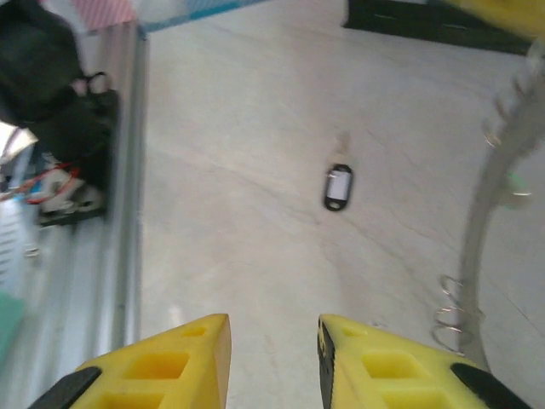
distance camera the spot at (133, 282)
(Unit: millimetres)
Roughly 267 mm
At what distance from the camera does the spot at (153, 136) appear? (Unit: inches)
Roughly 15 in
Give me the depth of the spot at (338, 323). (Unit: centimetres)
Roughly 8 cm
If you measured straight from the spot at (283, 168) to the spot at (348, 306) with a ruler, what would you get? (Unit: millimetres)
Roughly 140 mm
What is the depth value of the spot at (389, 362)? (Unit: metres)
Roughly 0.07 m
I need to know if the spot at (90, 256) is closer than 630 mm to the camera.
Yes
